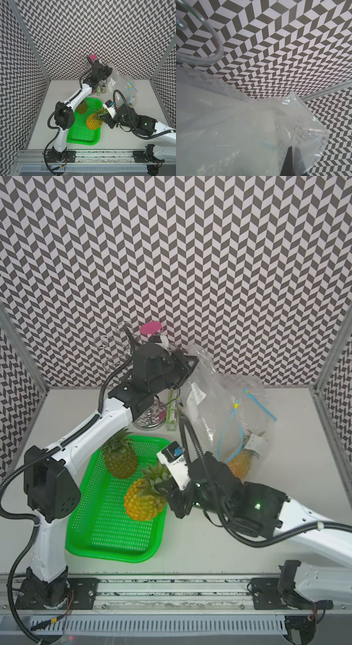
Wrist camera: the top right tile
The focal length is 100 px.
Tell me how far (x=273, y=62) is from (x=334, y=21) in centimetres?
20.5

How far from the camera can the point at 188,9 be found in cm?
23.2

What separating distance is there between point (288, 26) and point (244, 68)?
7.73 inches

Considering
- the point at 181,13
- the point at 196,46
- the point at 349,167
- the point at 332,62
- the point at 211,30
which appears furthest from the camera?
the point at 349,167

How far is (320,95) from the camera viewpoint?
56.1cm

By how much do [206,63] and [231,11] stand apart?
0.563 ft

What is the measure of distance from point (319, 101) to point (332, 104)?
0.257 ft

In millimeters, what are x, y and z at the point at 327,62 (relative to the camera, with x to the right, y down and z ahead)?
(250, -98, 349)

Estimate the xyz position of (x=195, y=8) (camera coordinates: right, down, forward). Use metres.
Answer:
(-0.124, -0.139, 0.230)

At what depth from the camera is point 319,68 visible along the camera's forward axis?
0.38m

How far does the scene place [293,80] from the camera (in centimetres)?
45.5

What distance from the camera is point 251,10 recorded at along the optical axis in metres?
0.22

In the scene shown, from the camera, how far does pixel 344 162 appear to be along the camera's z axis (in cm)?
41.0

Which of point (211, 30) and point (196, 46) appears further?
point (196, 46)

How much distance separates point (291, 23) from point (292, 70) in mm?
179

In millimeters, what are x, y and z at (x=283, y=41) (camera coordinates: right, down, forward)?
(57, -123, 280)

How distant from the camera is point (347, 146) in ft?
1.37

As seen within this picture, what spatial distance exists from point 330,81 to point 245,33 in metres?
0.46

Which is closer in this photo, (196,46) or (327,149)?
(196,46)

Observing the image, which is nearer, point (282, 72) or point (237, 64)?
point (237, 64)

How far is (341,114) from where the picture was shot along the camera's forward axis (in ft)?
1.55

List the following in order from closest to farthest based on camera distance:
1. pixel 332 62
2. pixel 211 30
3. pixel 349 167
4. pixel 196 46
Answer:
1. pixel 211 30
2. pixel 196 46
3. pixel 332 62
4. pixel 349 167

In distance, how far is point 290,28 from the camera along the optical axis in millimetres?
245
